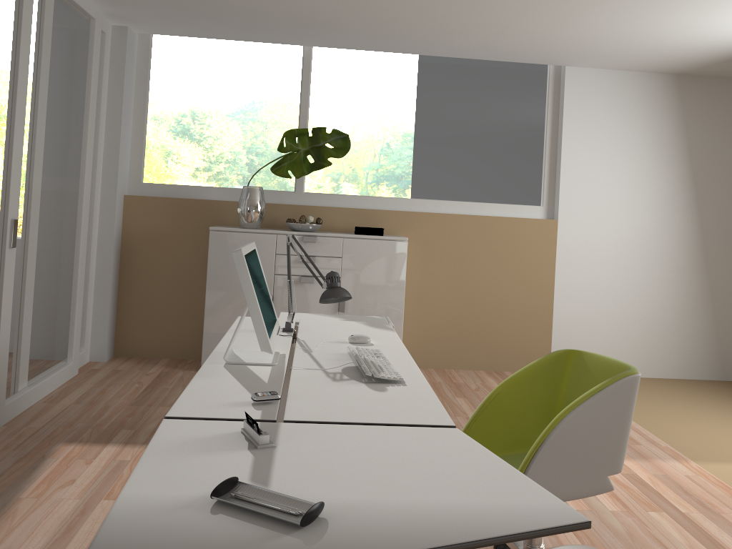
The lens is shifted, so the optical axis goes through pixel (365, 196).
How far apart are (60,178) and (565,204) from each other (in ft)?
12.8

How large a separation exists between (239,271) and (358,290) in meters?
2.74

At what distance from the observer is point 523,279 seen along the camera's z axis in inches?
210

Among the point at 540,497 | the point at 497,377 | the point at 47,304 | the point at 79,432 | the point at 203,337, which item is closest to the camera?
the point at 540,497

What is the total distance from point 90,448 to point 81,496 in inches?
21.5

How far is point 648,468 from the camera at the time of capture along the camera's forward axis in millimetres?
3349

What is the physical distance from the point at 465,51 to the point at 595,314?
2.49 m

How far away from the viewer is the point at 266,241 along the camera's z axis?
481cm

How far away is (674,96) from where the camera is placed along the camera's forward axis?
18.0ft

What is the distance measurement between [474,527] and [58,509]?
2.10 m

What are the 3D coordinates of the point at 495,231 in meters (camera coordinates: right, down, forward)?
(1.09, 0.29, 5.32)

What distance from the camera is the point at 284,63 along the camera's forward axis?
5327 millimetres

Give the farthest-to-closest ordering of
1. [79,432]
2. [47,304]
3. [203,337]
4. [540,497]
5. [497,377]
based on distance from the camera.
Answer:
[497,377] → [203,337] → [47,304] → [79,432] → [540,497]

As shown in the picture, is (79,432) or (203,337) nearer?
(79,432)

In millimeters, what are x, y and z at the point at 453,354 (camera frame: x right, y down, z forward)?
(735, 1322, 5280)

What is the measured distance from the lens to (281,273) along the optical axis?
481cm

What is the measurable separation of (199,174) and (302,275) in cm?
126

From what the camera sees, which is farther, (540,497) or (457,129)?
(457,129)

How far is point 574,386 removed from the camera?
2.31 meters

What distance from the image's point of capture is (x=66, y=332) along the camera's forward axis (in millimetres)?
4314

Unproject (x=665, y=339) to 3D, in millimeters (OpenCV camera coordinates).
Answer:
(2580, 1235, 5425)

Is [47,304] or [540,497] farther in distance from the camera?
[47,304]

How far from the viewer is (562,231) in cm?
537
